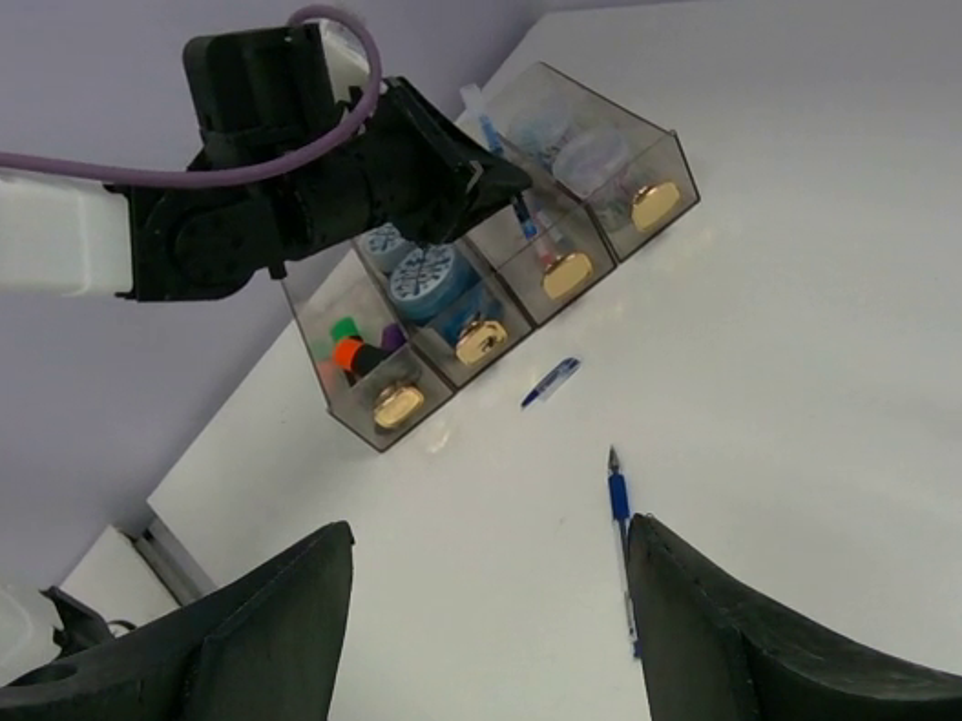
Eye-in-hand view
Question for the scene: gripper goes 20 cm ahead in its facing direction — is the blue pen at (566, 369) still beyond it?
yes
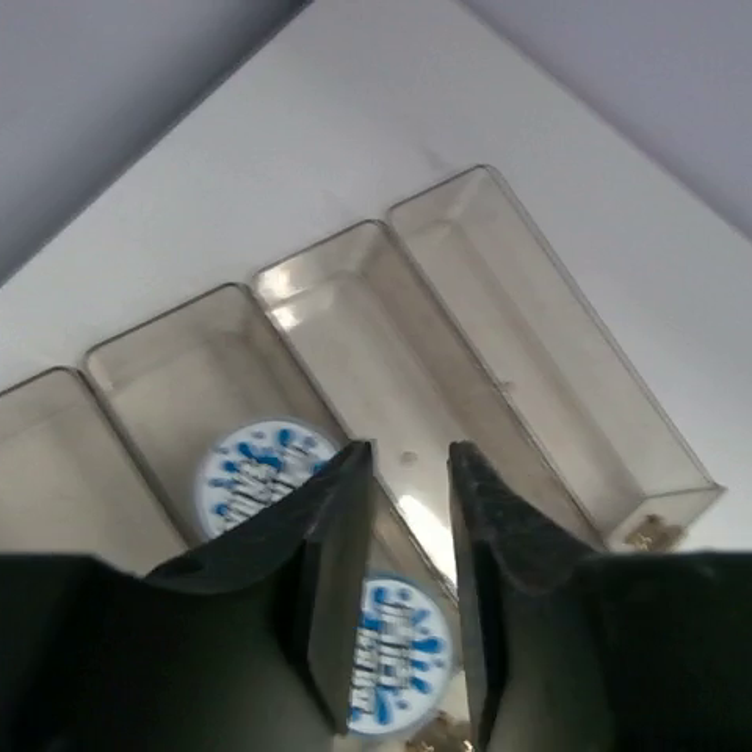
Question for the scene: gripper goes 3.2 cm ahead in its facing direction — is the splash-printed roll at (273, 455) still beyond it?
yes
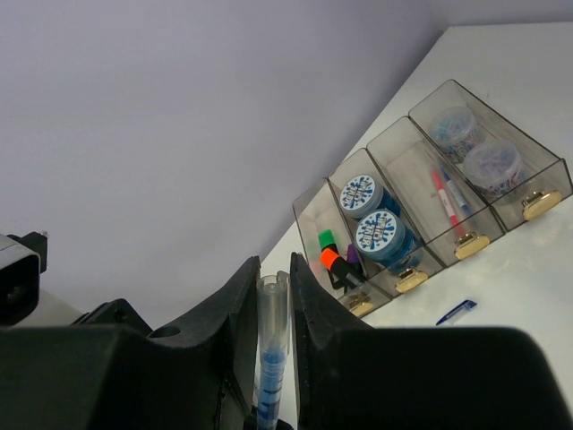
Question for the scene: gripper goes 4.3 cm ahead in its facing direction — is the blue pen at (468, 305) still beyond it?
yes
